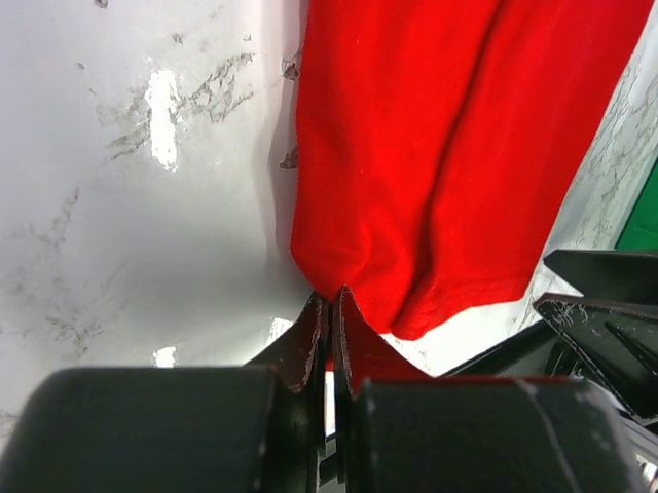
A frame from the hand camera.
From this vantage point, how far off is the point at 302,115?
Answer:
Approx. 11.3 cm.
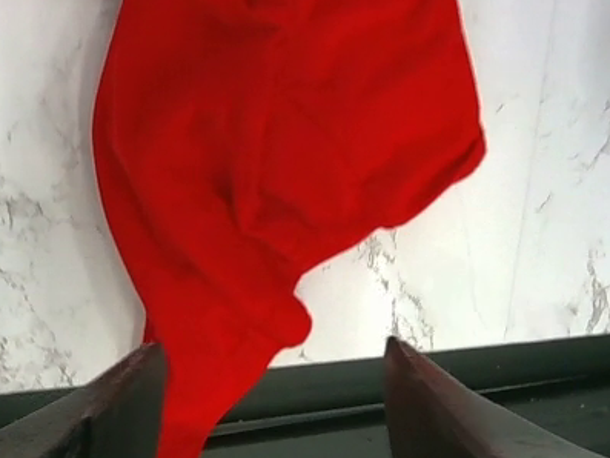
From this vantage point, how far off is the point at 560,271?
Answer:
Approx. 34.8 cm.
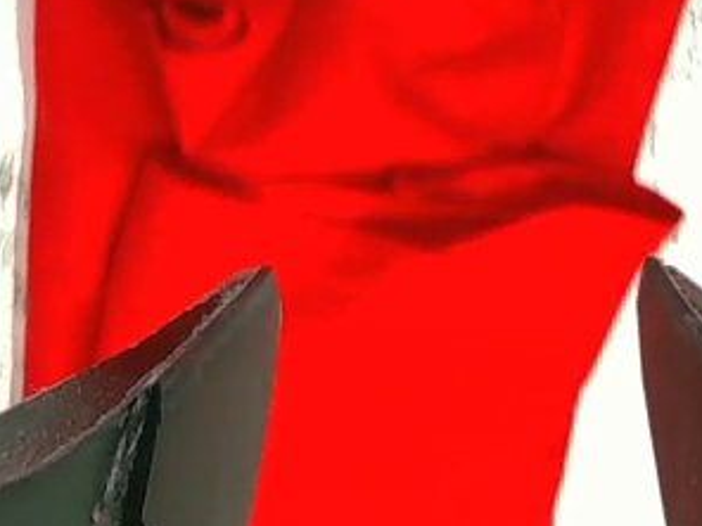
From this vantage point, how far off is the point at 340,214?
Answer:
Approx. 28.2 cm.
